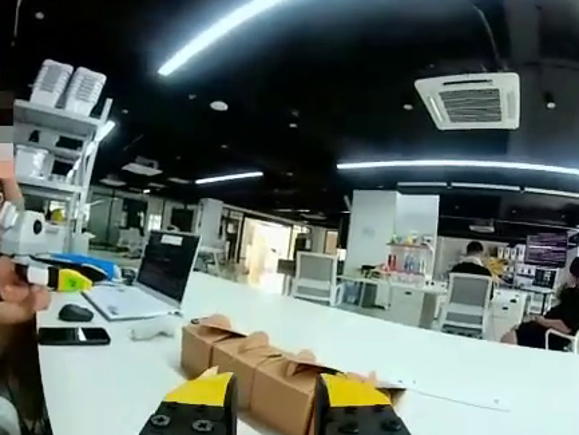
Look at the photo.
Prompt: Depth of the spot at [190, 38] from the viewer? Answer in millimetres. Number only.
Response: 2111

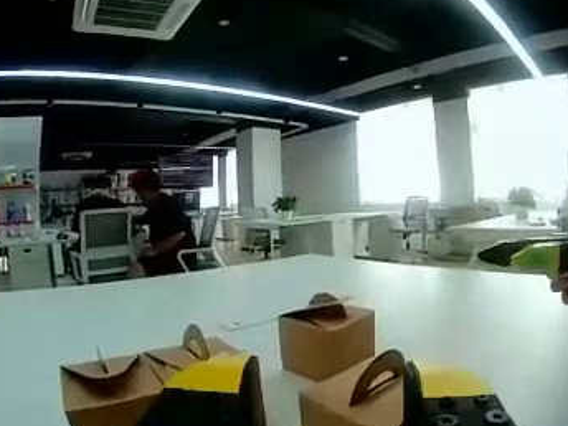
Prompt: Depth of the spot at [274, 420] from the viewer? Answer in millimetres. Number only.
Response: 335

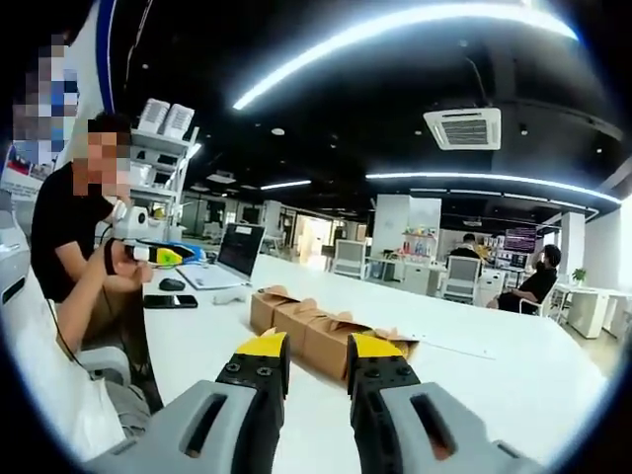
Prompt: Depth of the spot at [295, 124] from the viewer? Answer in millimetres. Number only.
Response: 2950

